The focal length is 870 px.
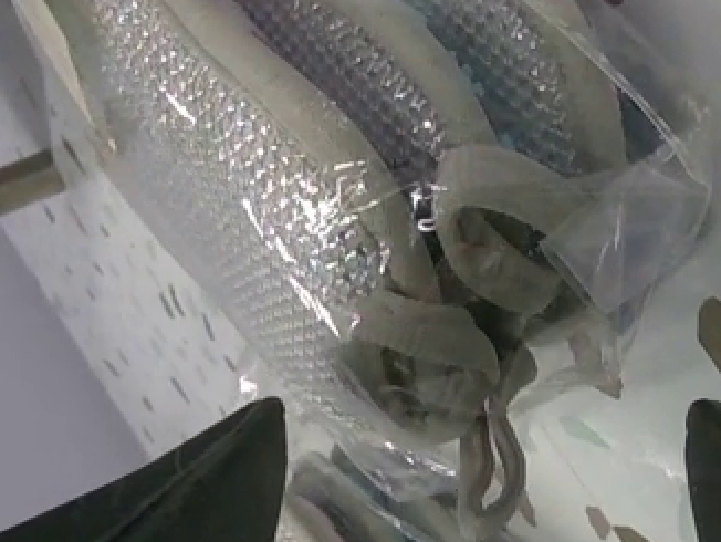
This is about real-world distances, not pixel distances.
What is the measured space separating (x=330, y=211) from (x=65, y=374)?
2.461 feet

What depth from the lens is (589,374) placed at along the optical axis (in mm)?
178

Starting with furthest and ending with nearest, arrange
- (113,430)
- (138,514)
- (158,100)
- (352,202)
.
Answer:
1. (113,430)
2. (158,100)
3. (352,202)
4. (138,514)

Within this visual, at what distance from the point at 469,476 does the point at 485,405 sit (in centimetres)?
1.2

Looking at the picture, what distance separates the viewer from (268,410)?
0.14 meters

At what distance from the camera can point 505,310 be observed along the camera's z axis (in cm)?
12.6

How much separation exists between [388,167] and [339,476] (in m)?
0.16

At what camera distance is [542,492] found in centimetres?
22.4

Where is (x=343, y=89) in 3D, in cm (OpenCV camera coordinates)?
(-0.2, -2.5, 12.2)

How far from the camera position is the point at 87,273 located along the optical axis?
1.941 ft

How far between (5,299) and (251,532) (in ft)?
2.50

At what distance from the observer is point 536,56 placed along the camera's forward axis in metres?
0.12

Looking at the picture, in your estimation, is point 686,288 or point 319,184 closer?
point 319,184

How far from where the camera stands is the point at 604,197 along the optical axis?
0.11 m

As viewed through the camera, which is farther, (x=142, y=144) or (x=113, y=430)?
(x=113, y=430)

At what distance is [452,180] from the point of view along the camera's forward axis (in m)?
0.11

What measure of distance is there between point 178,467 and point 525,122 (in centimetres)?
6.5

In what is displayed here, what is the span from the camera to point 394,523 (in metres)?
0.24

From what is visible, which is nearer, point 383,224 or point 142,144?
point 383,224

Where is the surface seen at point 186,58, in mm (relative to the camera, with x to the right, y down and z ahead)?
(-24, -30, 132)

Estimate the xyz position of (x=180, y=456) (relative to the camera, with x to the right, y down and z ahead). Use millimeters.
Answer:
(-24, 25, 119)

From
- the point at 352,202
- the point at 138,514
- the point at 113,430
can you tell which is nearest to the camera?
the point at 138,514

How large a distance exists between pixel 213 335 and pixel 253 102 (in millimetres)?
300
